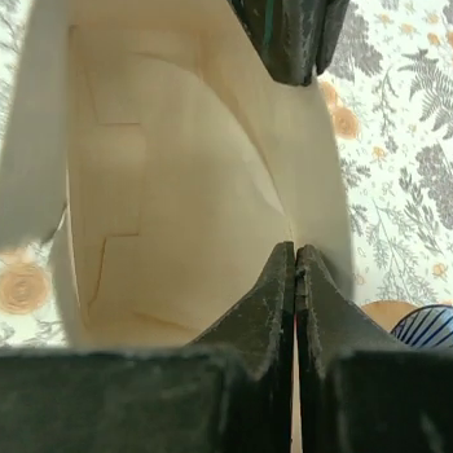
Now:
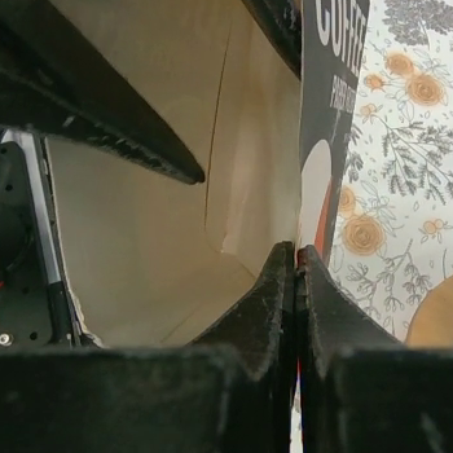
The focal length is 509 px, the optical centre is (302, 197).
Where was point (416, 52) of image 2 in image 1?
[341, 85]
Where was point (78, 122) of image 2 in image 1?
moved
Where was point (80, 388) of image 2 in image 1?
on the gripper
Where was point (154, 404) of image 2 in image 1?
on the gripper
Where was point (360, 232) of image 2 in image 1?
hidden
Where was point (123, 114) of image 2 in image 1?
moved
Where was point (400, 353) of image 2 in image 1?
on the gripper
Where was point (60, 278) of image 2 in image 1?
out of view
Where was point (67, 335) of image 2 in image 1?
out of view
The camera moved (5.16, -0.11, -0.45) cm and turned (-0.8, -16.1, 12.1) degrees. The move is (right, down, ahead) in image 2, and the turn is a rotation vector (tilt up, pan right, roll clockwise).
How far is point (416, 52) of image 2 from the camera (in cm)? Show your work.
Match in image 1: (341, 85)
Lens distortion: small
Corrected for the turn = (341, 85) rotated by (0.8, 16.1, -12.1) degrees = (464, 49)
Shift in x = 464 - 416 = 48 px
Pixels from centre = 464 - 302 = 162 px
Depth = (focal length * move right - pixels from centre * move ahead) / shift = (509 * 5.16 - 162 * (-0.45)) / 48 = (2626.44 - (-72.9)) / 48 = 2699.34 / 48 = 56.2 cm
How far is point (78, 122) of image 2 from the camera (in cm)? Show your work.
Match in image 1: it moved, so can't triangulate
Depth by eye ≈ 10.5 cm
